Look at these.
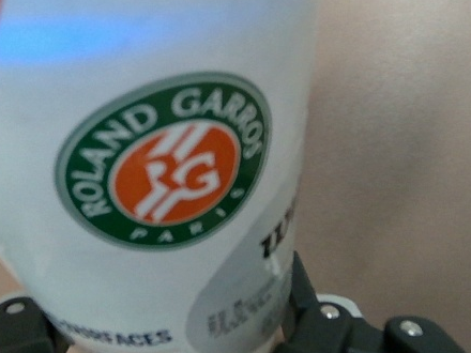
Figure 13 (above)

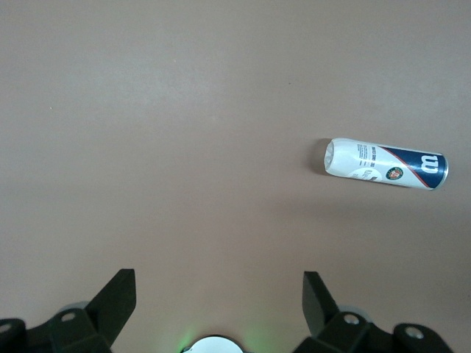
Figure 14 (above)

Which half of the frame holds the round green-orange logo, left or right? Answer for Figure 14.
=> right
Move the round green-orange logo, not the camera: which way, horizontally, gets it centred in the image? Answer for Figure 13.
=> right
